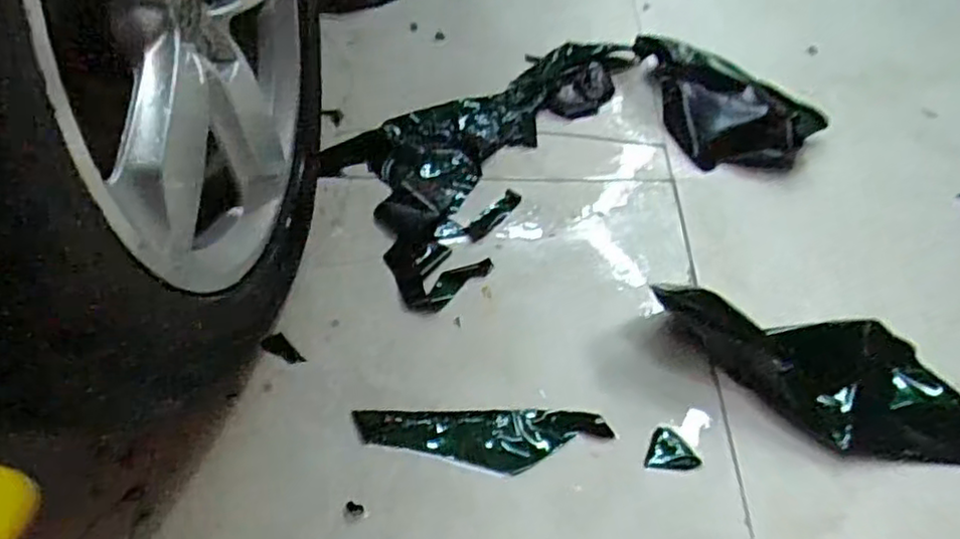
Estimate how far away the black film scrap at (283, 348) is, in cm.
81.2
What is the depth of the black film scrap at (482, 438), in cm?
73.9
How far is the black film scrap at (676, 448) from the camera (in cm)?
73.5
